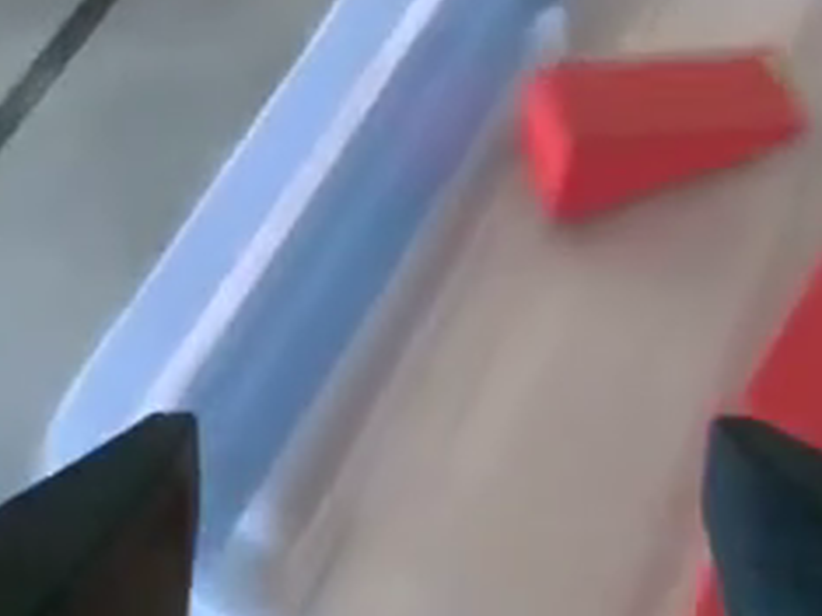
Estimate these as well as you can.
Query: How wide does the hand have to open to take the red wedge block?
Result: I'd put it at 3.2 centimeters.
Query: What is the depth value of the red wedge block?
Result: I'd say 26.1 centimeters.
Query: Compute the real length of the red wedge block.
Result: I'd guess 6.4 centimeters.
